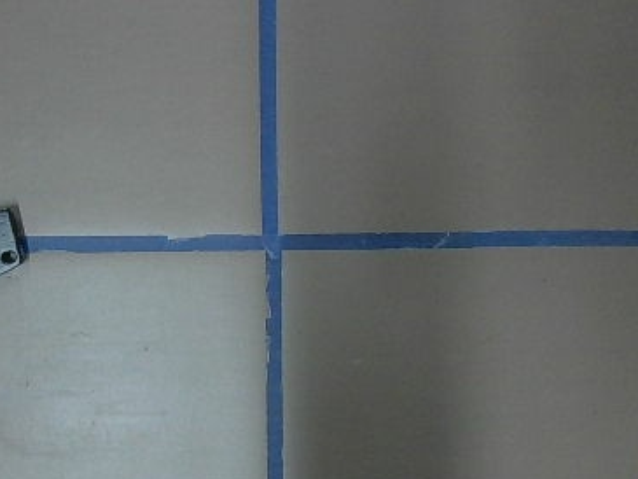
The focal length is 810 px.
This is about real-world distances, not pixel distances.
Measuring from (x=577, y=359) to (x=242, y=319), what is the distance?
0.682ft

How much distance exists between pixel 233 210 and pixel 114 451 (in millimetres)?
166

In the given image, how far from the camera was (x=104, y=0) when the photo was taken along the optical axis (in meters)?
0.477

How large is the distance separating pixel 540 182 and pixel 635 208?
0.060 meters

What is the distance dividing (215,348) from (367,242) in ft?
0.371

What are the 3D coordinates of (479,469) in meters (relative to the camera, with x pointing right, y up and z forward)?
(0.100, -0.143, 0.506)

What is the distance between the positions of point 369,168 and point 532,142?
3.88 inches

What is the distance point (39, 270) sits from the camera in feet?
1.578

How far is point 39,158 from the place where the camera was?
47.8 centimetres

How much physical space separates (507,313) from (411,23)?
0.184 m

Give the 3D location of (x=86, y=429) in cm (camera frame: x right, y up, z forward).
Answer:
(-14.3, -11.7, 48.7)

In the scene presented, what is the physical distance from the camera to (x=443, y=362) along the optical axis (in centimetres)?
50.1

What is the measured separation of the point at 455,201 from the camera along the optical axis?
497 mm

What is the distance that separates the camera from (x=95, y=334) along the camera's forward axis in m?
0.485

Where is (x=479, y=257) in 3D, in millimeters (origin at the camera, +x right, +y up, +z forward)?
(97, -11, 500)

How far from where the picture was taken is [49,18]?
0.475 m

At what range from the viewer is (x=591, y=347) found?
50.7cm

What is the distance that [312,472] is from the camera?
498mm
